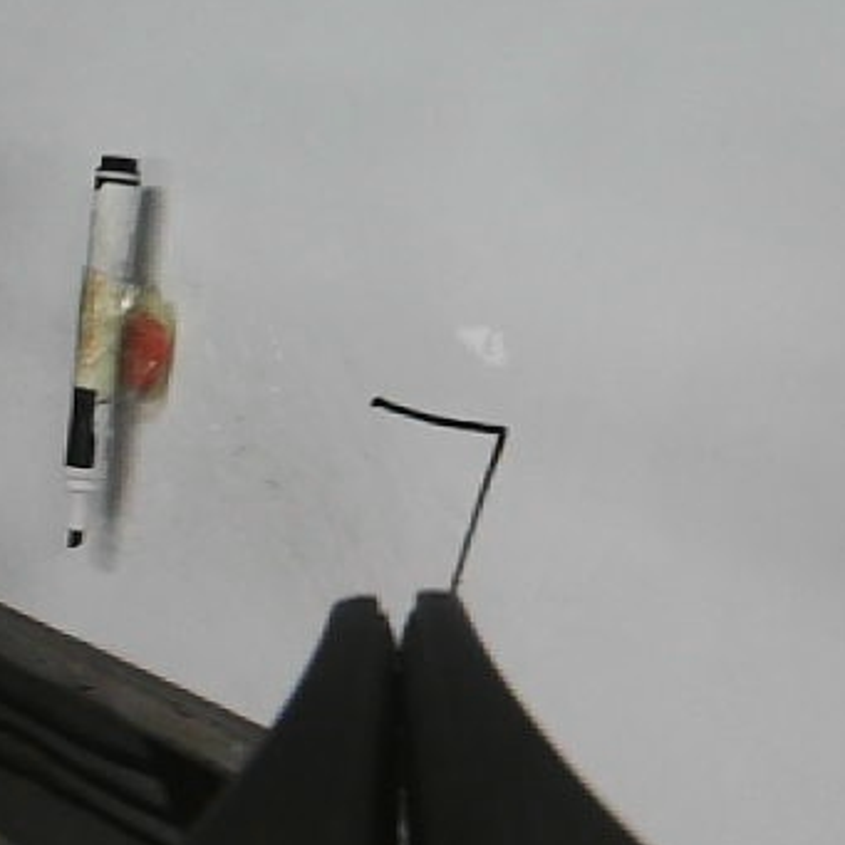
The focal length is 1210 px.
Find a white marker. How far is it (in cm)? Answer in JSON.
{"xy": [117, 187], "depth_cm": 41.6}
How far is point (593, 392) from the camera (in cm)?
34.1
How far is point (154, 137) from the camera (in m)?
0.439
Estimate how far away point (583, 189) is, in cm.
34.2
